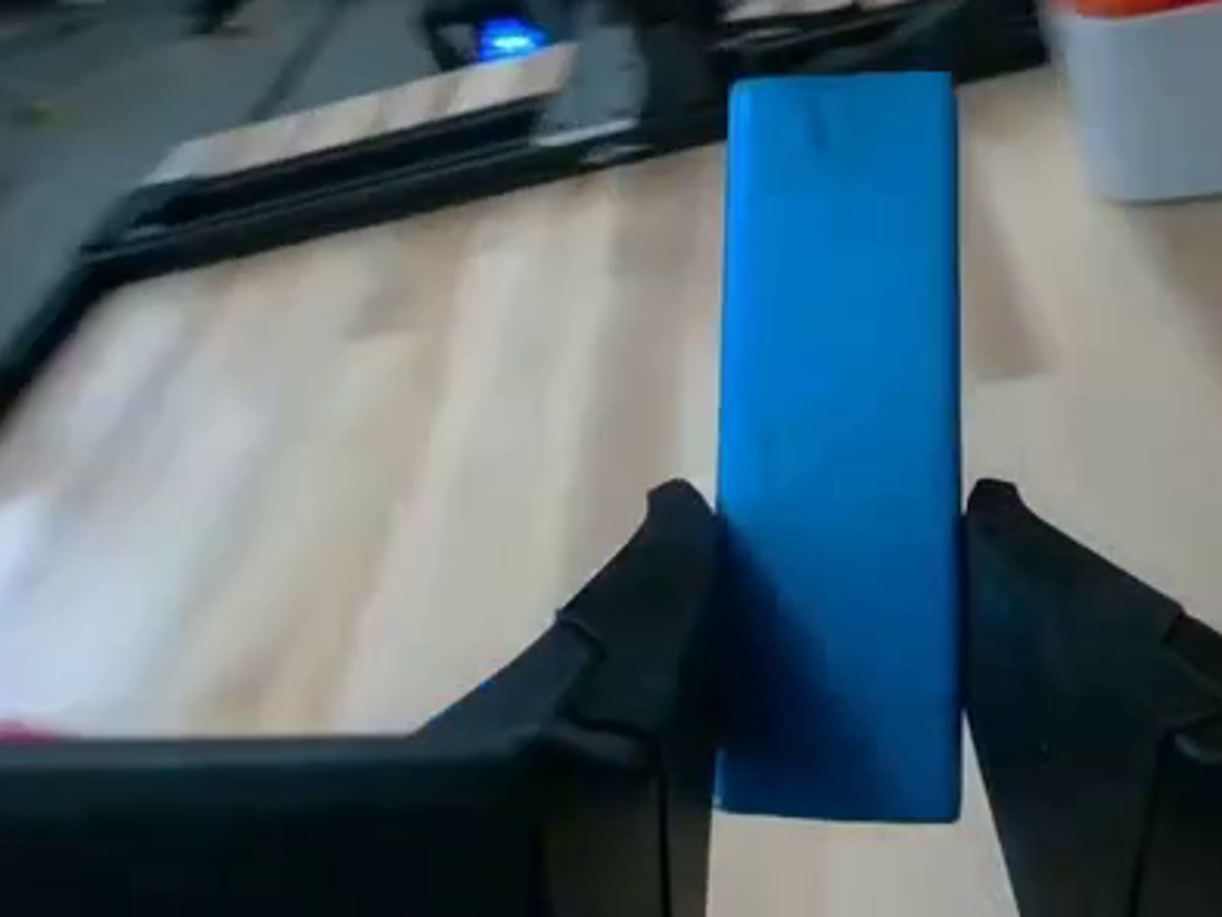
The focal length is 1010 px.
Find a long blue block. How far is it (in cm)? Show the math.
Position in the image: (841, 452)
Edges: (839, 79), (839, 819)
Span in the image = 819 − 79 = 740 px
Real span ≈ 7.5 cm
Depth = focal length × real span / span in the image = 1010 × 7.5 / 740 = 10.2 cm
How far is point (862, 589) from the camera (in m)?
0.096
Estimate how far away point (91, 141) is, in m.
3.686
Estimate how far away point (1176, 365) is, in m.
0.331
